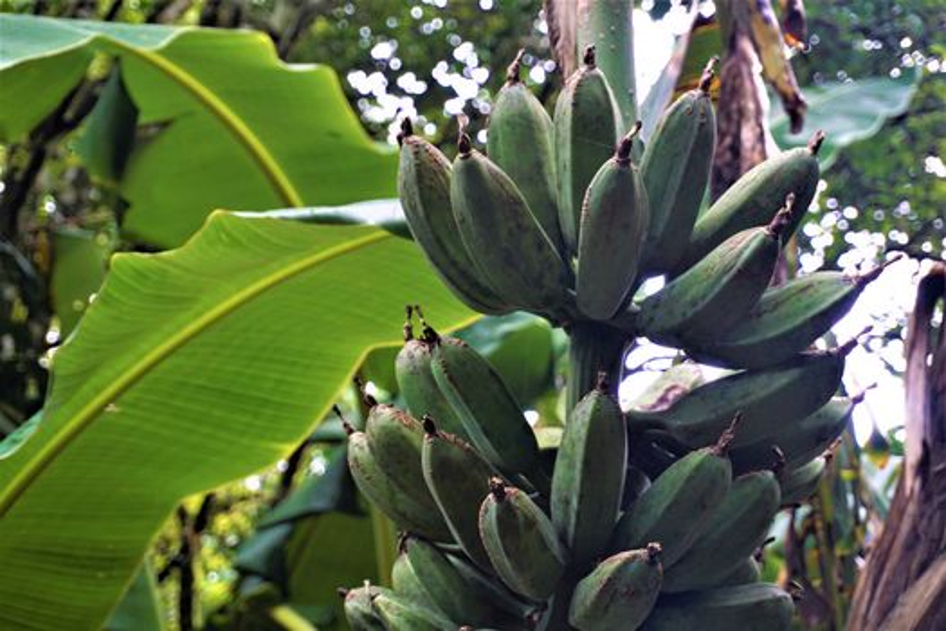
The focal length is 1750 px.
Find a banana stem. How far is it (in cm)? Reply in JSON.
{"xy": [591, 359], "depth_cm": 108.0}
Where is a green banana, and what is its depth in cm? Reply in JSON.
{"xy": [750, 401], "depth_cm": 105.2}
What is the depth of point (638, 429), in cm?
108.7
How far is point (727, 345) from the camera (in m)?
1.064
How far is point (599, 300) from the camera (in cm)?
105.1
